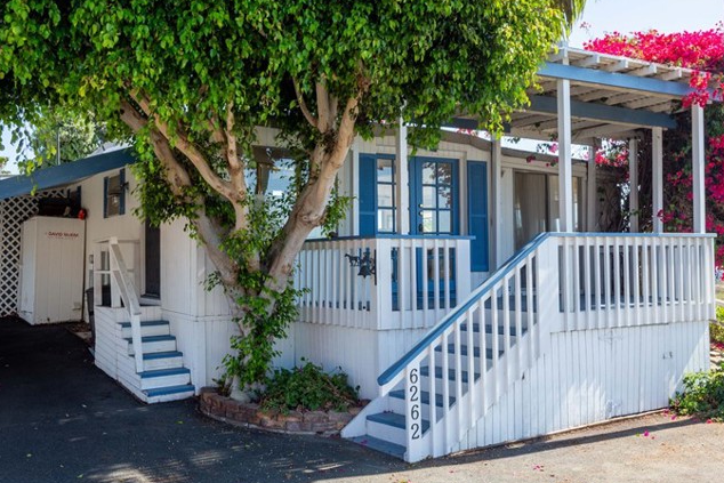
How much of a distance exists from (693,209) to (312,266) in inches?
203

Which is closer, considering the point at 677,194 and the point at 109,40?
the point at 109,40

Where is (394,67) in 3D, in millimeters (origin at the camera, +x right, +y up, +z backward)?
(278, 1525, -6014)

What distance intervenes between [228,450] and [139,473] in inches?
34.5

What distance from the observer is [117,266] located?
896cm

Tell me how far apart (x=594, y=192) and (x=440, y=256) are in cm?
497

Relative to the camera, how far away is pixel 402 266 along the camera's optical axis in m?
7.26

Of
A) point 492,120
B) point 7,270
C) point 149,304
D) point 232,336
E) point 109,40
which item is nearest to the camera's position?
point 109,40

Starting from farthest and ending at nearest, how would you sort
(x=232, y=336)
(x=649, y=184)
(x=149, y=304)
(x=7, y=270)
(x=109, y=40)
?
(x=7, y=270)
(x=649, y=184)
(x=149, y=304)
(x=232, y=336)
(x=109, y=40)

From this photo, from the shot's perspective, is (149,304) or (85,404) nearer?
(85,404)

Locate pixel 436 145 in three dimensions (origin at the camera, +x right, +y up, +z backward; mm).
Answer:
(764, 991, -7097)

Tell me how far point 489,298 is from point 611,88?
3.58 m

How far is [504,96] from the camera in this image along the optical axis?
659 cm

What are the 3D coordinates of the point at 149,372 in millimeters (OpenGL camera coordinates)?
(-2586, -1592, -8077)

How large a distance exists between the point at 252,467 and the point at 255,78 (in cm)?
331

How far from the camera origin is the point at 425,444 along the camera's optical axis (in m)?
6.01

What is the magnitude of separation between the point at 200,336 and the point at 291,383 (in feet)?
5.05

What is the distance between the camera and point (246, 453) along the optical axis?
6.11m

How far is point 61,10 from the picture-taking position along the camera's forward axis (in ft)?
16.5

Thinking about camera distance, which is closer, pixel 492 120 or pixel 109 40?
pixel 109 40

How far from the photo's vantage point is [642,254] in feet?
26.8

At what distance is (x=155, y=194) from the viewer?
7670mm

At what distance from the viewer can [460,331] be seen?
7087mm
